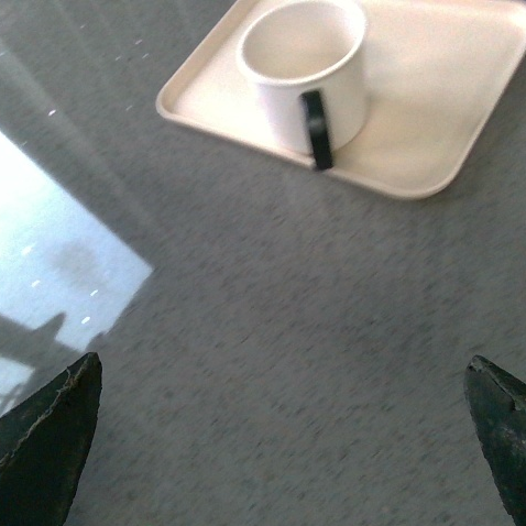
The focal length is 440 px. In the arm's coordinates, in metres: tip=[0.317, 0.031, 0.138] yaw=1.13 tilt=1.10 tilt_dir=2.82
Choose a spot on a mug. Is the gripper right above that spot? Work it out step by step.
Mug: pixel (299, 54)
Spot straight below the gripper: (327, 477)
Offset right in the image ≈ 0.007 m, ignoring height (the point only appears left of the landing spot because of the viewpoint)
Offset up in the image ≈ 0.293 m
Image right, in the arm's axes = (cos(yaw), sin(yaw)) = (cos(1.13), sin(1.13)) = (0.427, 0.904)
Image up, in the arm's axes = (-sin(yaw), cos(yaw)) = (-0.904, 0.427)
Move = offset right · image right + offset up · image up = 0.007 · (0.427, 0.904) + 0.293 · (-0.904, 0.427) = (-0.262, 0.131) m
Target = tip + move = (0.317, 0.031) + (-0.262, 0.131) = (0.055, 0.162) m
Distance to move = √((-0.262)² + 0.131²) = 0.293 m
Lined up (within 0.02 m)? 0.293 ≥ 0.02, so no
